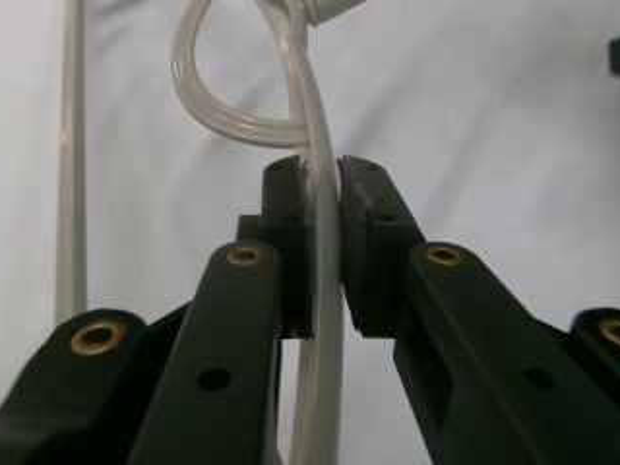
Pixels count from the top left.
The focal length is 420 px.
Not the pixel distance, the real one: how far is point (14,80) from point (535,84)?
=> 31.0 cm
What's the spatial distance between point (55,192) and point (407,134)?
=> 18.9 cm
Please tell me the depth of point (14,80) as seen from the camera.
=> 22.9 cm
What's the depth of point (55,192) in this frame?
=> 20.4 cm
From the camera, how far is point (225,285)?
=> 6.9 cm
